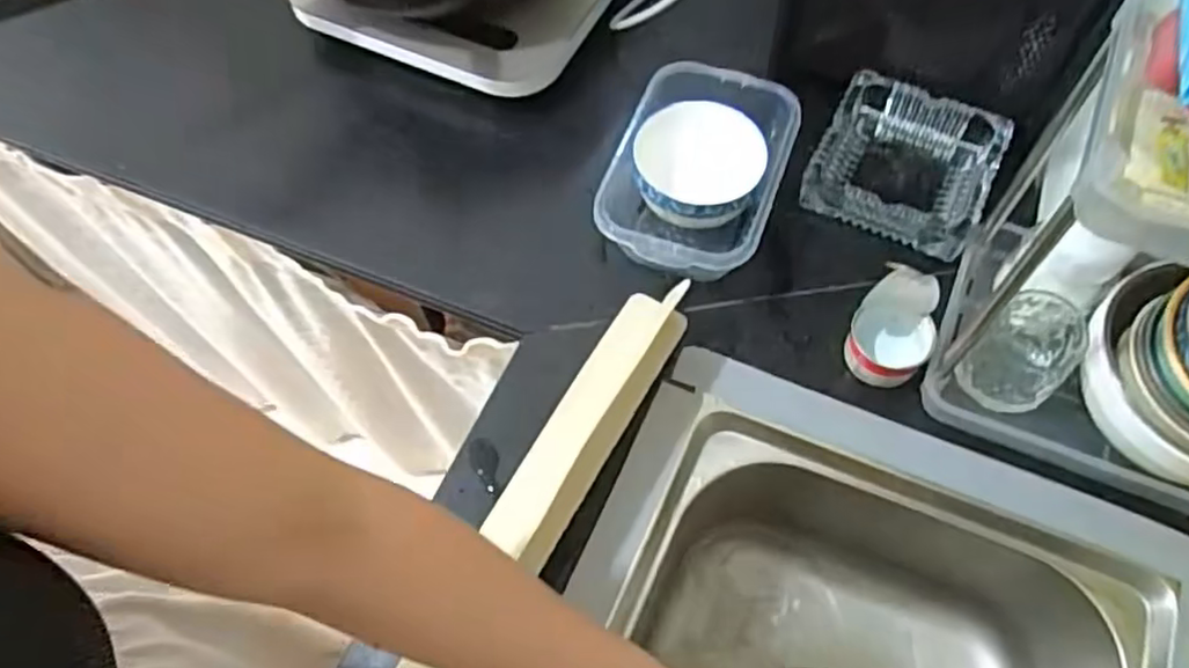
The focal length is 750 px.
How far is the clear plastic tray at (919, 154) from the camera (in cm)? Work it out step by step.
Opposite edges: (824, 132), (989, 196)
Real span ≈ 15.6 cm
Span in pixels = √((989 − 824)² + (196 − 132)²) = 177 px
Distance from the camera = focal length × real span / span in pixels = 750 × 15.6 / 177 = 66.1 cm
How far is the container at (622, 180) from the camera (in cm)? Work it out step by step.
Opposite edges: (728, 68), (660, 270)
Real span ≈ 18.5 cm
Span in pixels = √((728 − 660)² + (270 − 68)²) = 213 px
Distance from the camera = focal length × real span / span in pixels = 750 × 18.5 / 213 = 65.1 cm
